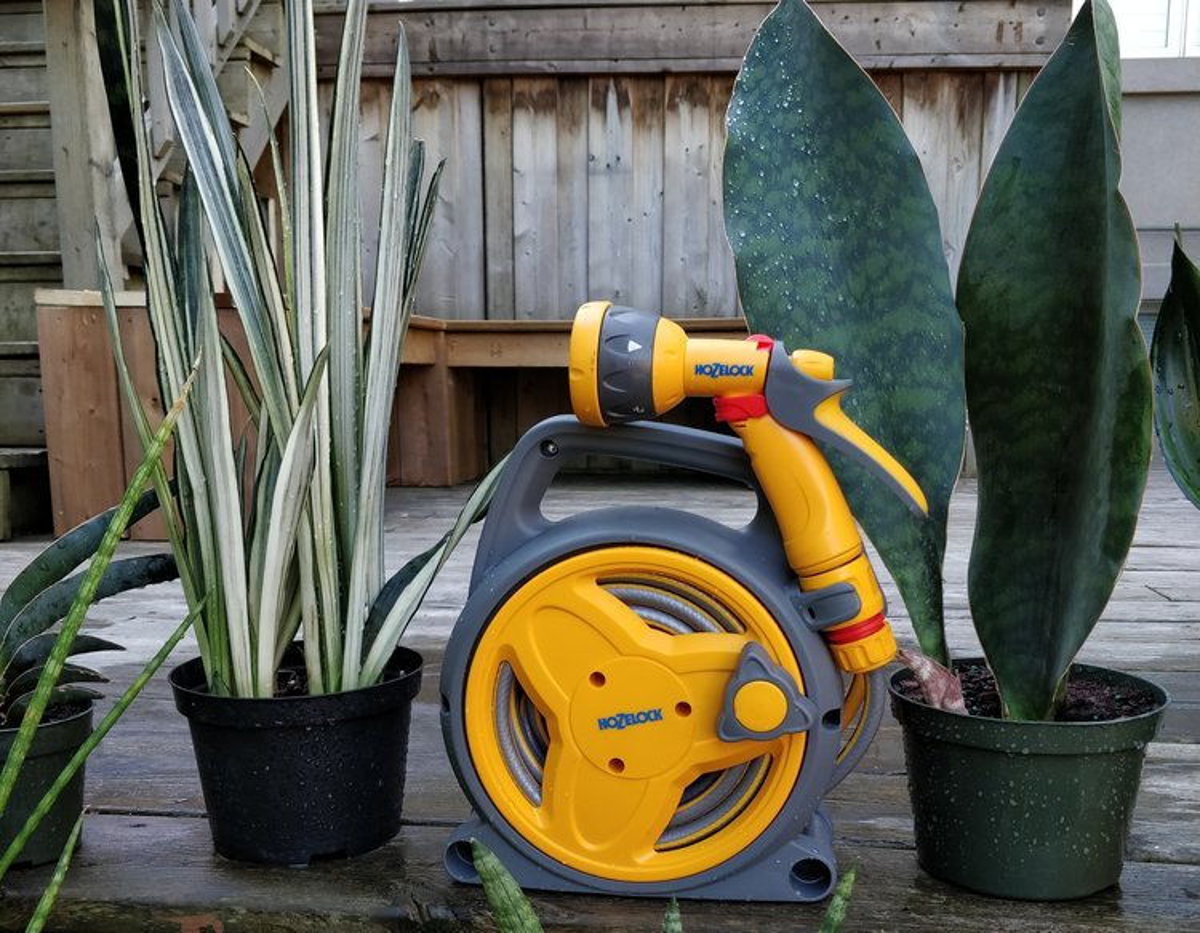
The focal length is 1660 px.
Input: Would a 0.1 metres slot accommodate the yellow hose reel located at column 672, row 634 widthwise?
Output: nope
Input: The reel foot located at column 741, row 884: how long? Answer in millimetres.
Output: 222 millimetres
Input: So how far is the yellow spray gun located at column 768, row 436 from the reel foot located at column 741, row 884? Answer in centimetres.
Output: 25.6 centimetres
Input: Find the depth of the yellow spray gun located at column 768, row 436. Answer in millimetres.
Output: 904 millimetres
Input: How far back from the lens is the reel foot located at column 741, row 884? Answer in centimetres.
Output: 93.8 centimetres
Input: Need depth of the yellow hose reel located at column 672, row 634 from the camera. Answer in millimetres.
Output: 943 millimetres
